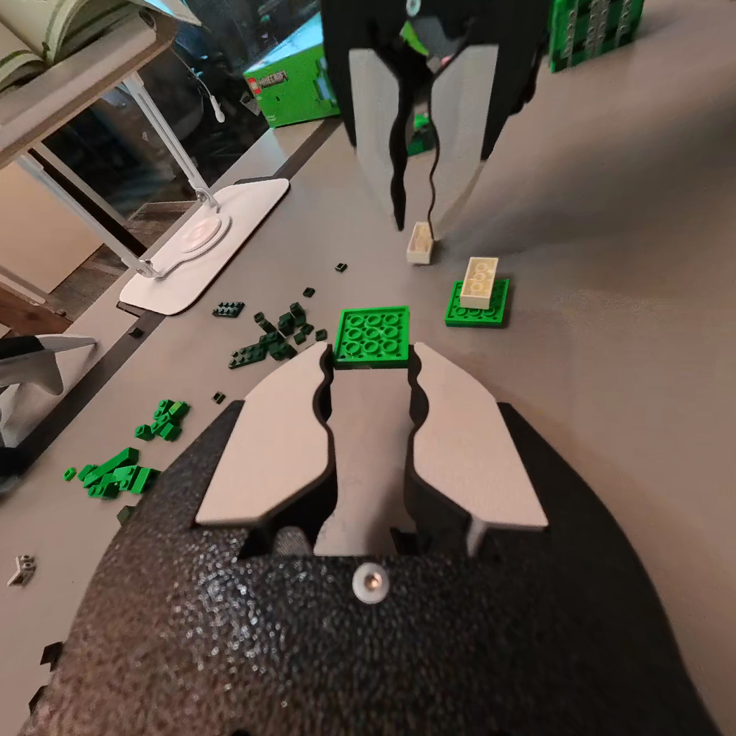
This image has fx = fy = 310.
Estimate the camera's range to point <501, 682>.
~4 cm.
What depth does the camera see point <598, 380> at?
~14 cm.
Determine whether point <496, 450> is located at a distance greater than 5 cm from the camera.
Yes.
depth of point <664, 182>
~19 cm.
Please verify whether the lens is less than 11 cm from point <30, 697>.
No.
